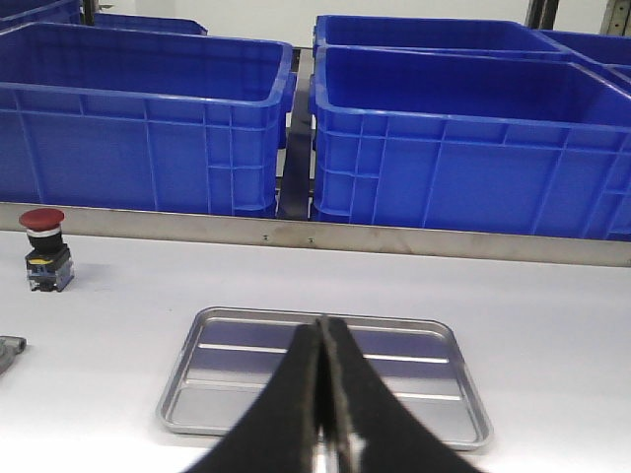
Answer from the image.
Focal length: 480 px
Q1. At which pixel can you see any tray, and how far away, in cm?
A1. x=223, y=394, 35 cm

